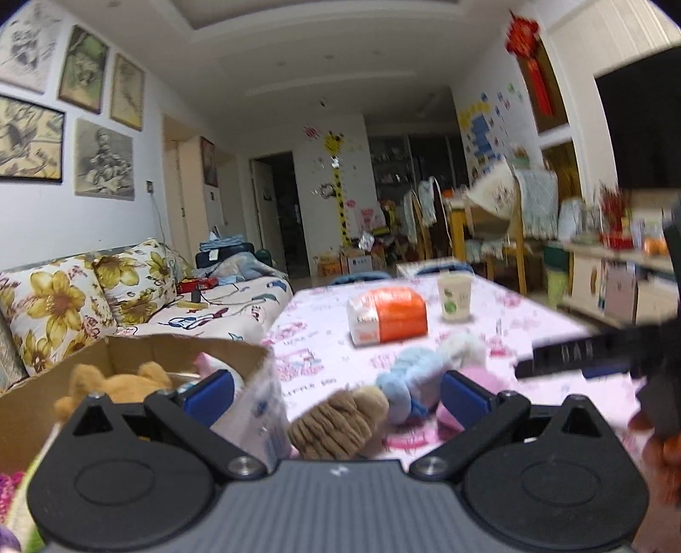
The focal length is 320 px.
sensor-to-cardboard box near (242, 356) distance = 0.24 metres
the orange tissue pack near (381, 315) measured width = 0.08 metres
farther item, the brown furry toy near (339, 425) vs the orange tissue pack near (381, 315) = The orange tissue pack
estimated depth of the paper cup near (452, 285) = 0.51 metres
